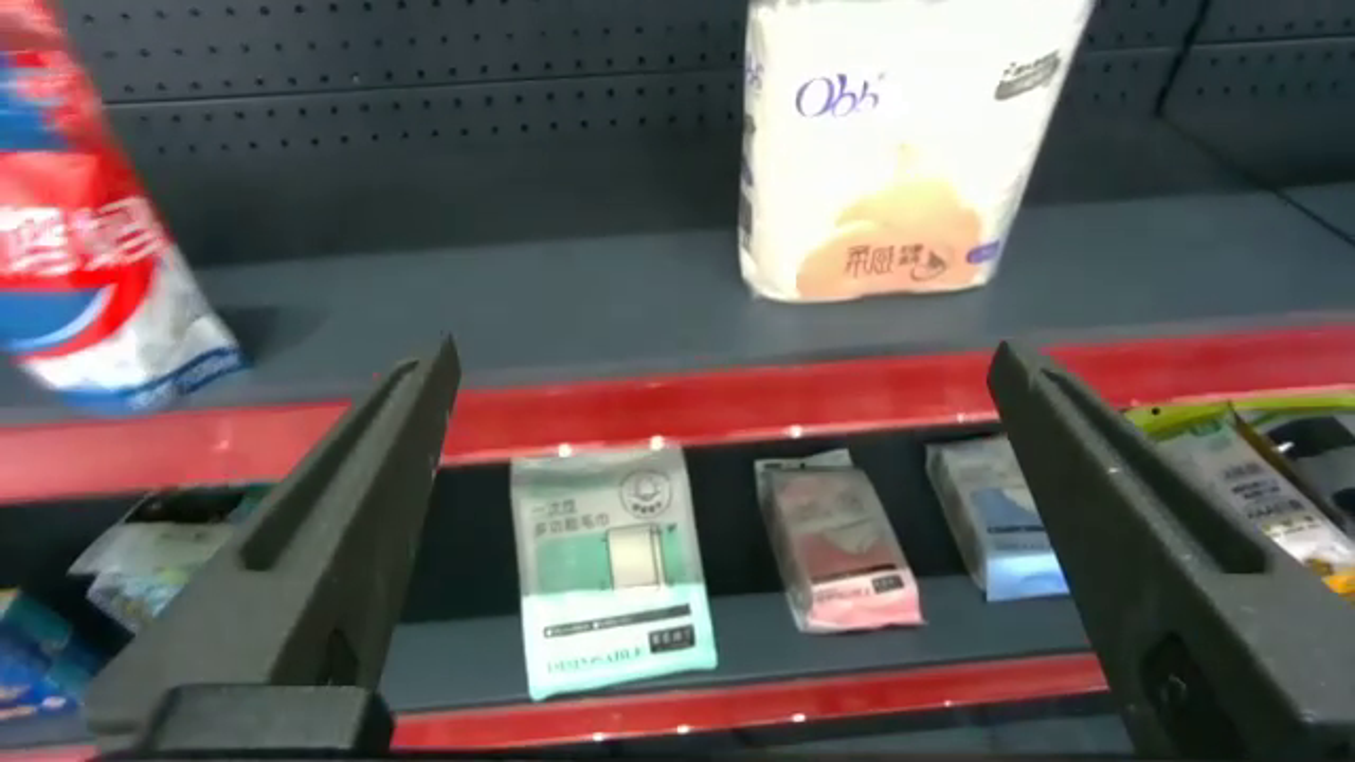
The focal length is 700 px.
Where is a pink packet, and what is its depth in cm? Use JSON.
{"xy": [850, 581], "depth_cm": 68.8}
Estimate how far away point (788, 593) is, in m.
0.716
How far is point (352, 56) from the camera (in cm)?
54.7
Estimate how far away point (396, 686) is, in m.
0.685
